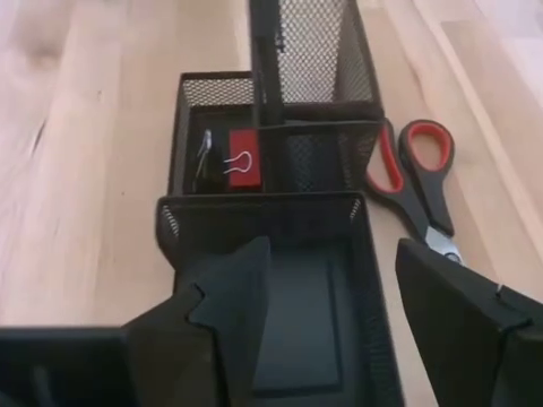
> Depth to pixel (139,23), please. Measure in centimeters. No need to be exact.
33 centimeters.
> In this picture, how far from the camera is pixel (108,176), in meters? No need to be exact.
0.25 meters.
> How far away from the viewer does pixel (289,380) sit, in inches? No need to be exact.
7 inches.
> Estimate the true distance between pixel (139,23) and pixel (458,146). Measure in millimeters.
286 millimeters.
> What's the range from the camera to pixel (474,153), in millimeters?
251 millimeters.
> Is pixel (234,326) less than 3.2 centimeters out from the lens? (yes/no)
No.
